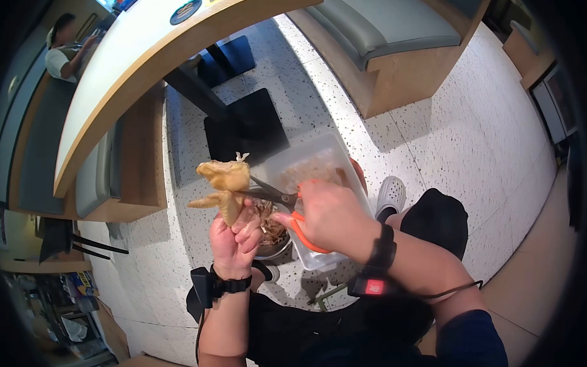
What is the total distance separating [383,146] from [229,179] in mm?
729

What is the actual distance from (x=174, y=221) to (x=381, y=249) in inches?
40.17

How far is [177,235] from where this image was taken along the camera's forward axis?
0.89 m

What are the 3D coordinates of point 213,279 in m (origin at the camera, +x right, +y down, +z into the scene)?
(-0.125, 0.154, 0.267)

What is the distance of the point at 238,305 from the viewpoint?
28.6 centimetres

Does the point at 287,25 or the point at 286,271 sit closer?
the point at 286,271

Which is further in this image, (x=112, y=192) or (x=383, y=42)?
(x=112, y=192)

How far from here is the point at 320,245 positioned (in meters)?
0.27

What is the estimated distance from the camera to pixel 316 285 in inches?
29.51

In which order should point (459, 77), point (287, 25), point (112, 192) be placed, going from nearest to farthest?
point (112, 192) → point (459, 77) → point (287, 25)

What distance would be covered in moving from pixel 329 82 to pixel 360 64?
0.45 metres

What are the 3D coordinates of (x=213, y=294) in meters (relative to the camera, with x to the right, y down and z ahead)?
(-0.127, 0.181, 0.260)

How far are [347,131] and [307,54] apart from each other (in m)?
0.52

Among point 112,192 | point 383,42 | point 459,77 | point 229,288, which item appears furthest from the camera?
point 459,77

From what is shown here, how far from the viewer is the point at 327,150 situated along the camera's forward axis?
0.55m

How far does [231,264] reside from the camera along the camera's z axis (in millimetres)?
292

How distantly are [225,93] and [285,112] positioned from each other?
1.272ft

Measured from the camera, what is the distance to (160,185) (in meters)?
0.91

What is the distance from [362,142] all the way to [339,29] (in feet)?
1.62

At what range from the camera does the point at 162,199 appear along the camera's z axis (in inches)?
35.94

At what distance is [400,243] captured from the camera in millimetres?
240

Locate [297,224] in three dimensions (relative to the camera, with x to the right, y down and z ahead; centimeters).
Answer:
(0.6, 6.1, 28.7)

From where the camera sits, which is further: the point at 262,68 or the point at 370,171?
the point at 262,68
